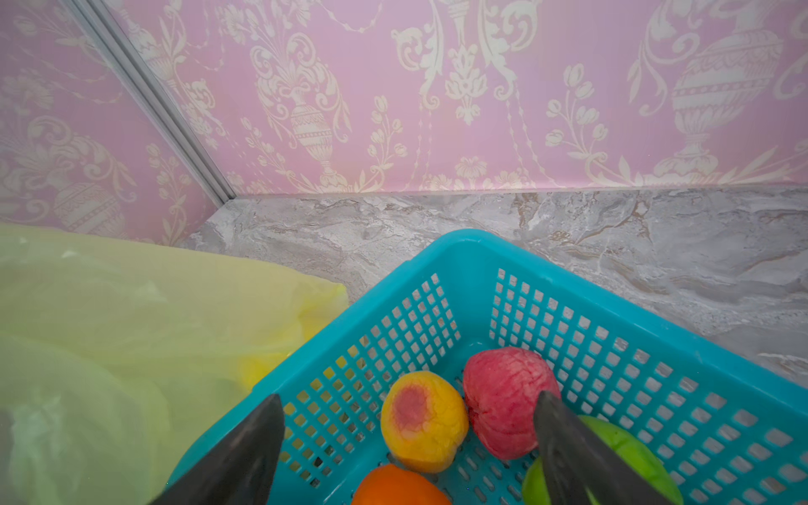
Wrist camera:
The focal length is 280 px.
Figure out the three-component gripper-frame offset to the wrinkled yellow-orange fruit at (424, 418). (Unit: cm)

right by 1.5cm, then down by 10.0cm, then forward by 6.3cm

Distance and direction, both horizontal and vertical, from the gripper's aim to the round orange fruit at (391, 486) in cm?

left by 0.7cm, then down by 10.8cm

How much farther forward along the gripper's pointing direction is the round orange fruit at (391, 486) than the fingertips in cm?

2.9cm

